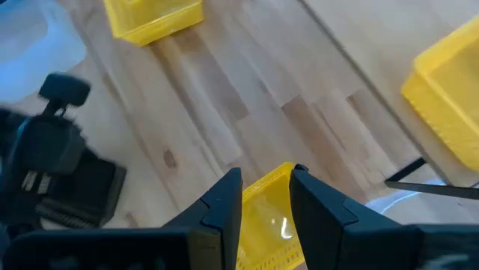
With the gripper as reference, the yellow basket @ 172,18 sits to the left.
The forward offset of the yellow basket @ 172,18 from the gripper's fingertips along the gripper's pointing direction is 33.6 centimeters.
